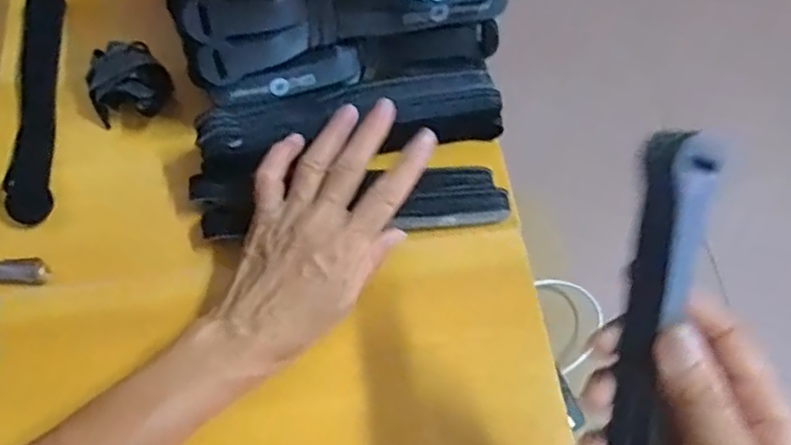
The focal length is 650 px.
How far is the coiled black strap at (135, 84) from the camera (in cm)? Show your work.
Opposite edges: (86, 84), (173, 84)
Real size ≈ 6.1 cm
Size in pixels = 173 - 86 = 87 px
Distance = focal length × real size / size in pixels = 650 × 6.1 / 87 = 45.6 cm
